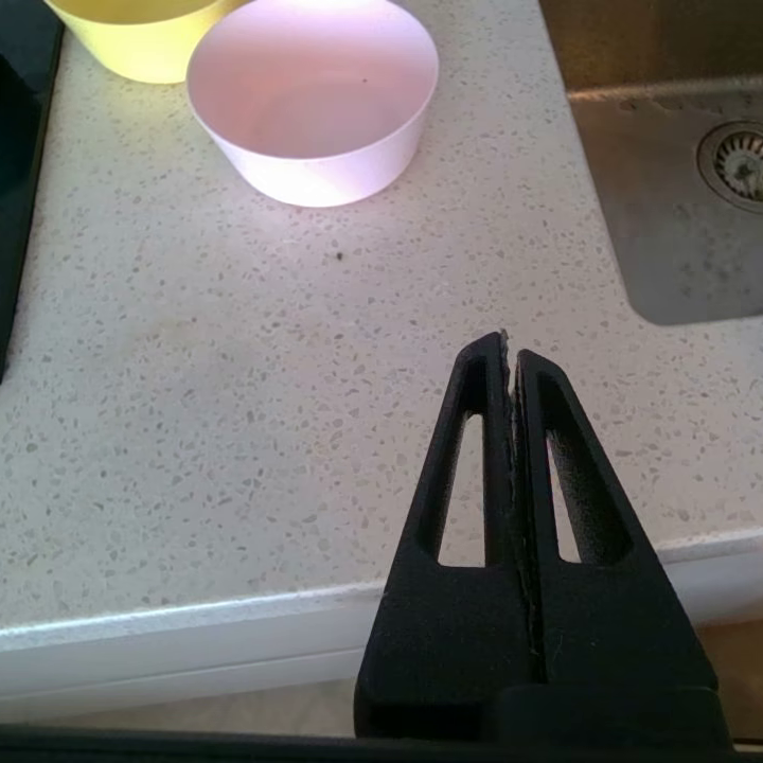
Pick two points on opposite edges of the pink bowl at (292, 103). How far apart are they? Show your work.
Real size ≈ 11.5 cm
Endpoints: (190, 103), (429, 103)
Size in the image = 429 - 190 = 239 px
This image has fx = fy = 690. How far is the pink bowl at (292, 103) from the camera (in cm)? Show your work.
Distance from the camera = focal length * real size / size in the image = 690 * 11.5 / 239 = 33.2 cm
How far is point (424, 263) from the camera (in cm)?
33.0
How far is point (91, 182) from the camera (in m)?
0.356
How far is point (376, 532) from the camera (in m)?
0.277
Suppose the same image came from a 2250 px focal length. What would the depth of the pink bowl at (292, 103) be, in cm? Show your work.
Distance from the camera = focal length * real size / size in the image = 2250 * 11.5 / 239 = 108.3 cm
